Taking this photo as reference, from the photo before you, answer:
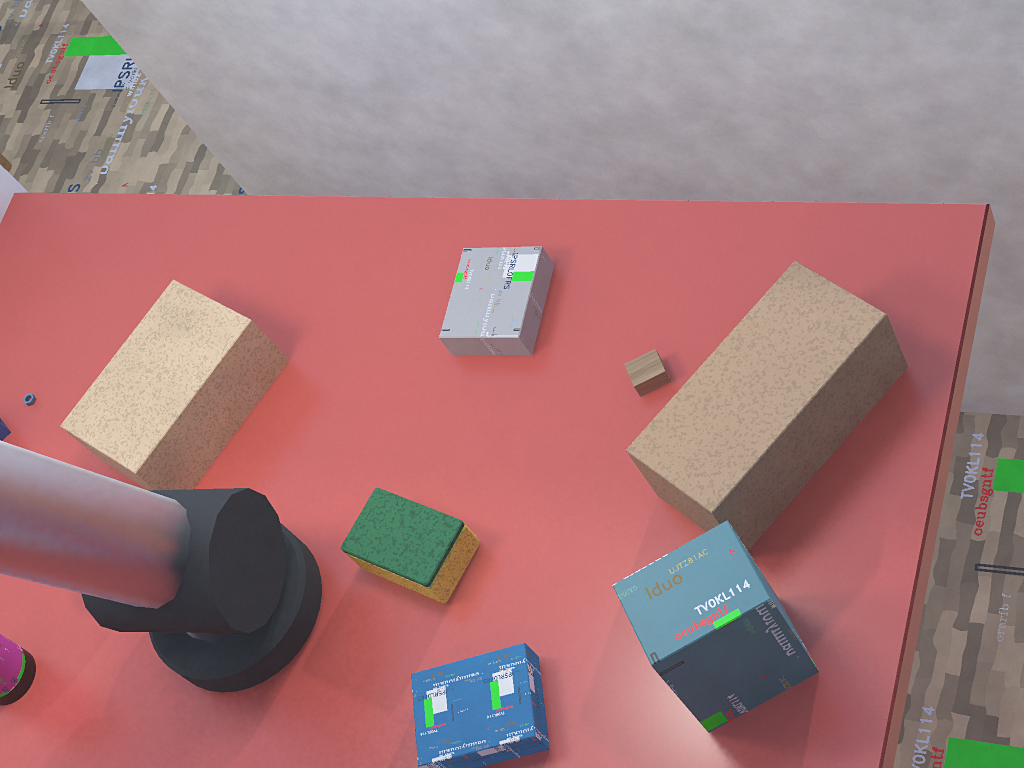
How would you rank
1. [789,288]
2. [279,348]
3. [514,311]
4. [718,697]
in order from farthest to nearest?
1. [279,348]
2. [514,311]
3. [789,288]
4. [718,697]

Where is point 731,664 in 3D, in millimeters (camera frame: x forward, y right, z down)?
(1159, 141, 180)

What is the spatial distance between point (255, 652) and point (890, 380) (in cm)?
50.8

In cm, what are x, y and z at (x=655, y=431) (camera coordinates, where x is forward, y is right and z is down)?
(126.6, 10.0, 3.3)

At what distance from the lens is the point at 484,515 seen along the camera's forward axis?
1.377 meters

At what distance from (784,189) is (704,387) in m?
0.613

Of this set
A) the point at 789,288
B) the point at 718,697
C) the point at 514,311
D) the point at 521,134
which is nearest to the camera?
the point at 718,697

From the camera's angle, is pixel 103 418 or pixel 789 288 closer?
pixel 789 288

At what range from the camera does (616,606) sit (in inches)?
51.00

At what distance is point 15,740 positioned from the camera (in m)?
1.440

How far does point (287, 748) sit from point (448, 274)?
16.34 inches

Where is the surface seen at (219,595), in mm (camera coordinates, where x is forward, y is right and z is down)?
(1283, -207, 150)

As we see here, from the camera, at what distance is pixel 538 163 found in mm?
1914

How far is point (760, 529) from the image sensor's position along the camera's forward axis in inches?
50.13

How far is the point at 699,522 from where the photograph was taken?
1.285m

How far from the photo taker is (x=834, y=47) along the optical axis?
160.8 cm

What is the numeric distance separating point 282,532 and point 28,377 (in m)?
0.399

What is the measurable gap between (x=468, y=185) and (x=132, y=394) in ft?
2.022

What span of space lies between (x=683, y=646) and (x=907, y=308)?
0.352m

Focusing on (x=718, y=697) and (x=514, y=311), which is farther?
(x=514, y=311)

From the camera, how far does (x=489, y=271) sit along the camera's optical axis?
4.778 feet

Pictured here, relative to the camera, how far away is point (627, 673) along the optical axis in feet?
4.153
